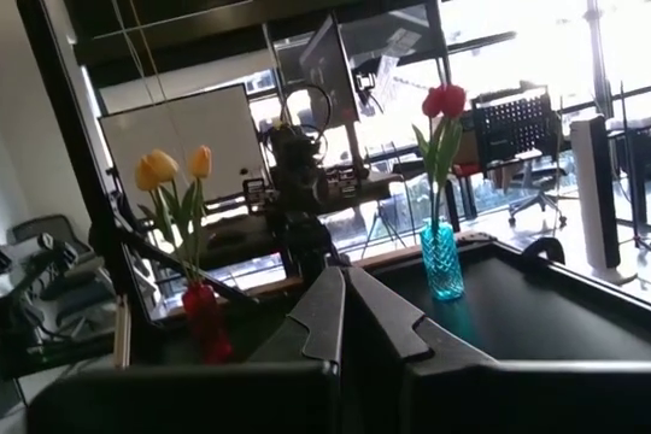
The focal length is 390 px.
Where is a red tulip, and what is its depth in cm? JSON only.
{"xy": [433, 101], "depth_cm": 57.2}
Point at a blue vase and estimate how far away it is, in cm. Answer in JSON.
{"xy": [439, 246], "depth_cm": 62.6}
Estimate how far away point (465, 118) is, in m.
2.273
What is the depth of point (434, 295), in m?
0.651
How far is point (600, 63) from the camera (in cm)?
362.3
